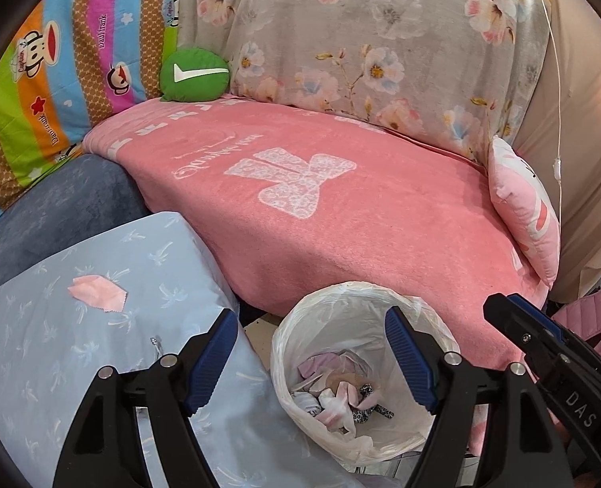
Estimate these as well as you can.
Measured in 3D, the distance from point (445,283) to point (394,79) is 716 millimeters.
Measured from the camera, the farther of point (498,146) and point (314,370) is point (498,146).
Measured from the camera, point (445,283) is 337 millimeters away.
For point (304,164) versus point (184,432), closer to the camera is point (184,432).
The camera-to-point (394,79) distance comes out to 658 millimeters.
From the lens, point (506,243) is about 438 millimeters away.
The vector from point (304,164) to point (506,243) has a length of 530 millimeters.
